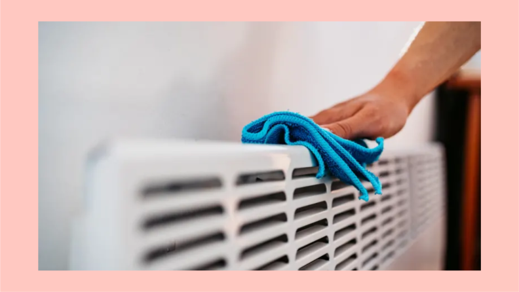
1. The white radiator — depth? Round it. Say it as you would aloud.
Fifty-two centimetres.
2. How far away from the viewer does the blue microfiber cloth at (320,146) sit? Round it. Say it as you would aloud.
Sixty-one centimetres.
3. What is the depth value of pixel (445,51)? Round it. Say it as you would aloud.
Eighty-six centimetres.
